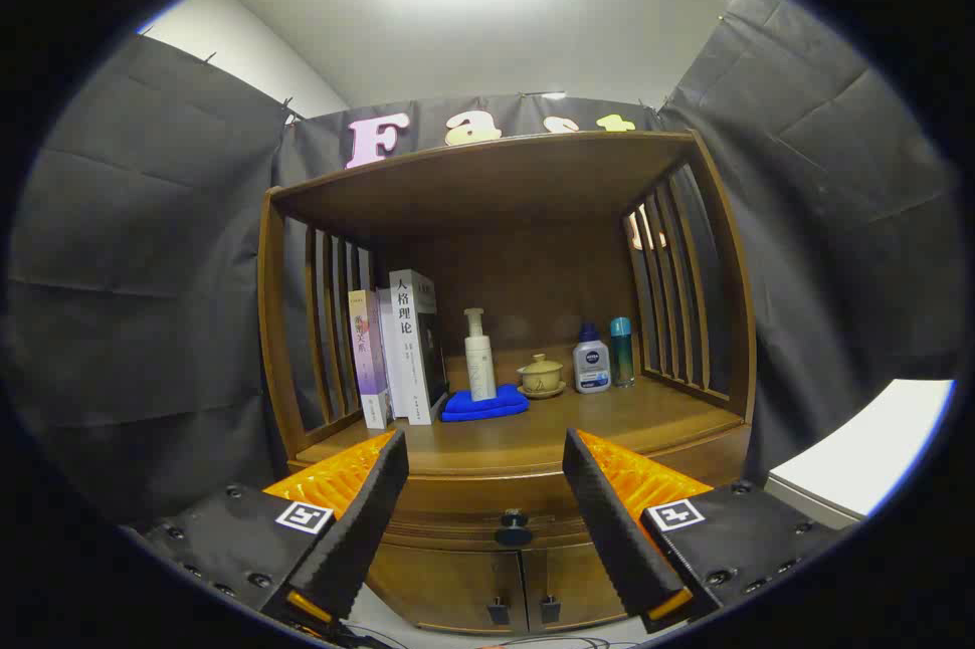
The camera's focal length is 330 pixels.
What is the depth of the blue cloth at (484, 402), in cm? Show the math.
Real size ≈ 12.3 cm
Opposite edges: (444, 408), (525, 397)
Size in pixels = √((525 − 444)² + (408 − 397)²) = 82 px
Distance = focal length × real size ÷ size in pixels = 330 × 12.3 ÷ 82 = 49.5 cm
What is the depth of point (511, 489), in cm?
27.0
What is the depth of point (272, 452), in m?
0.70
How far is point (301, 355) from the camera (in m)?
0.87
